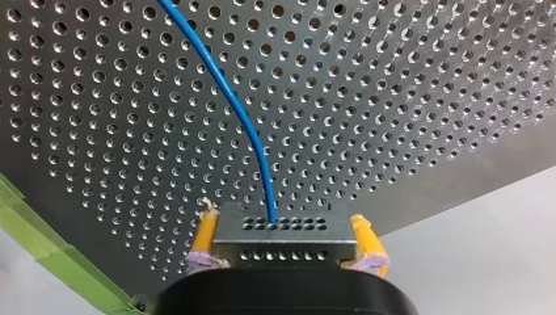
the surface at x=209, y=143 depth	337 millimetres
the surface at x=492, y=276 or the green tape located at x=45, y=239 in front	The green tape located at x=45, y=239
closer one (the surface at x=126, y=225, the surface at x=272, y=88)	The surface at x=272, y=88
